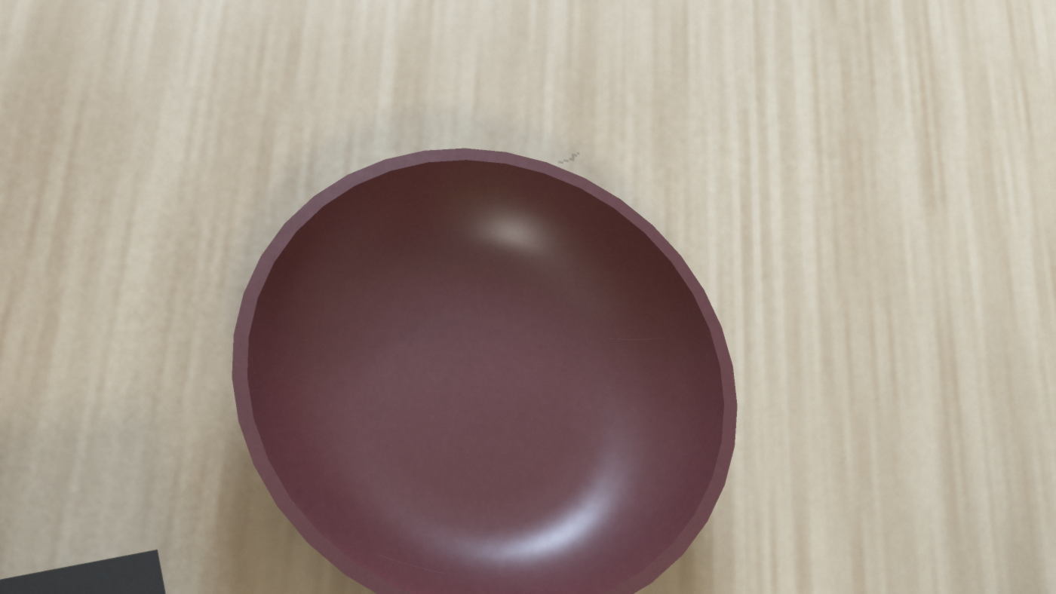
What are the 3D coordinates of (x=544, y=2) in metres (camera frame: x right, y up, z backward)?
(0.004, 0.075, -0.394)

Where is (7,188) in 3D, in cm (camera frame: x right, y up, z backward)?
(-11.2, 2.4, -33.5)

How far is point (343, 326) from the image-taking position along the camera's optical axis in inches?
13.19

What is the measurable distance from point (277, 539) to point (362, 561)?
0.082ft

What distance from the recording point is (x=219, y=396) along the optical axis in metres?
0.327

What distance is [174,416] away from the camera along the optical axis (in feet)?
1.057

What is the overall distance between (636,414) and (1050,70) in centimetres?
17.3

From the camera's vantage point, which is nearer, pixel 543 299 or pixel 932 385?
pixel 543 299

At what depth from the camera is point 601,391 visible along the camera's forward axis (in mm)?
345

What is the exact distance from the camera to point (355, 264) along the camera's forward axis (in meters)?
0.338

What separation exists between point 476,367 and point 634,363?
36mm

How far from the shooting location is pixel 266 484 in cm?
29.8

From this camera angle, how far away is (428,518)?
1.057 ft

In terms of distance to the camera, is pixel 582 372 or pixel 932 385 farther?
pixel 932 385

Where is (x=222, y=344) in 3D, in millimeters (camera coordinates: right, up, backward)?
(-65, -10, -332)

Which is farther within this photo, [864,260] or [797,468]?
[864,260]

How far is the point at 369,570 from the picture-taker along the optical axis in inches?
11.68

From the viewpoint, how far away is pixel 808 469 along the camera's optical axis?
35.5cm

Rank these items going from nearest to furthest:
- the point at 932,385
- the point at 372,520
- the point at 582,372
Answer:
1. the point at 372,520
2. the point at 582,372
3. the point at 932,385

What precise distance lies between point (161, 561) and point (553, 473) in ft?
0.274

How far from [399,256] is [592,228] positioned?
4.4cm

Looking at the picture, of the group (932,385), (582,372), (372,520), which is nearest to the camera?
(372,520)

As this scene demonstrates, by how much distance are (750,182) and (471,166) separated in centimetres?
8.1
